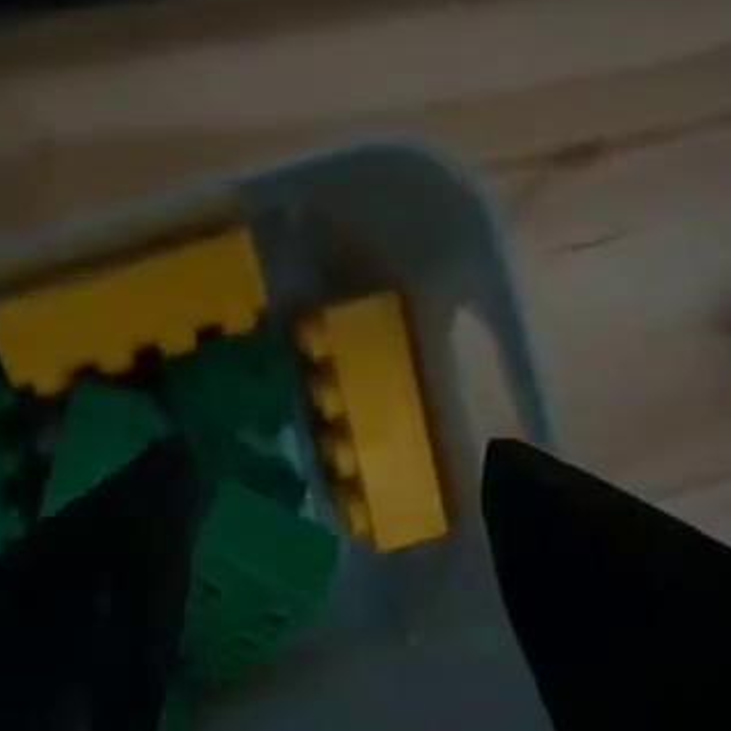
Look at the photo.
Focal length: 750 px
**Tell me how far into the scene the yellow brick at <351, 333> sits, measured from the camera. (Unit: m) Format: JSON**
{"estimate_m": 0.182}

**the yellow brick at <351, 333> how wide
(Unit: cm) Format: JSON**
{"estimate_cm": 2.7}

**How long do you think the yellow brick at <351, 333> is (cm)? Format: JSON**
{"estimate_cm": 6.3}

